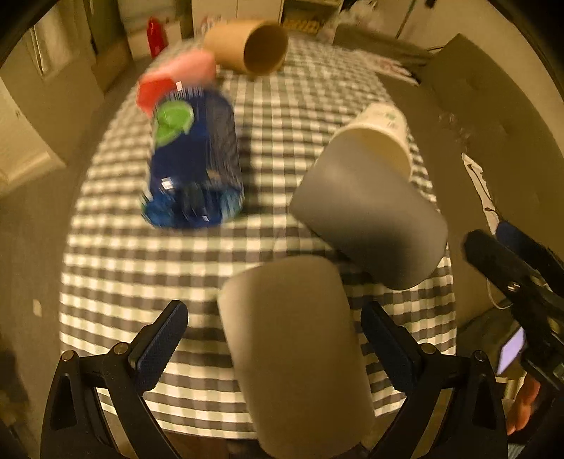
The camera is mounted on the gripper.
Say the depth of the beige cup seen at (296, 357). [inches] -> Approximately 3.4 in.
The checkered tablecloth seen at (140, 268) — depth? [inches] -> About 5.7 in from the camera.
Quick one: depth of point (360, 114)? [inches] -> Somewhere near 6.0 in.
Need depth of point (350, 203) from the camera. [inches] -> About 4.5 in from the camera.
